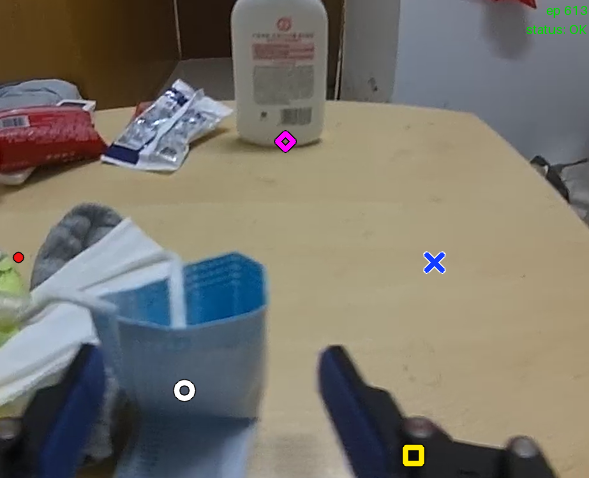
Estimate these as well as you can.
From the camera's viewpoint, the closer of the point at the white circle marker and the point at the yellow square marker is the point at the yellow square marker.
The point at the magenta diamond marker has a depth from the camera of 343mm.
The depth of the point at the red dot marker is 213mm.
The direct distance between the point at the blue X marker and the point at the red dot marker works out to 273mm.
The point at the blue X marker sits 238mm from the camera.
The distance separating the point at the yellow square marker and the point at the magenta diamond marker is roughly 303mm.
